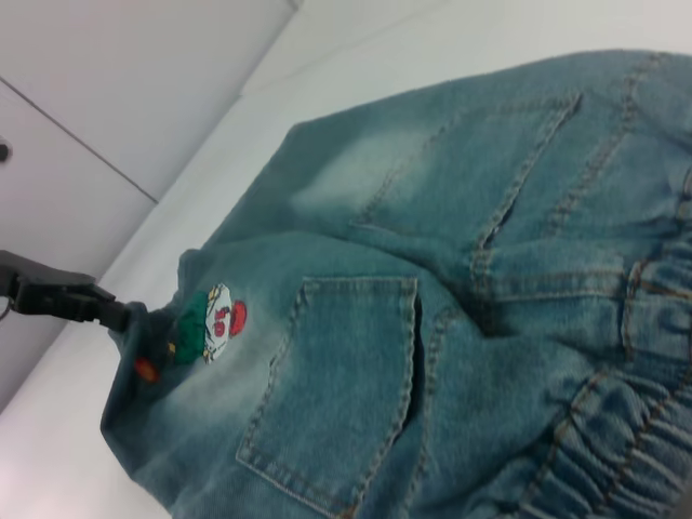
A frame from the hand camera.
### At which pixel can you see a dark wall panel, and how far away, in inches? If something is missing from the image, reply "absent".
absent

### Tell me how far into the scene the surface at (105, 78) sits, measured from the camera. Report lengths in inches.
34.8 inches

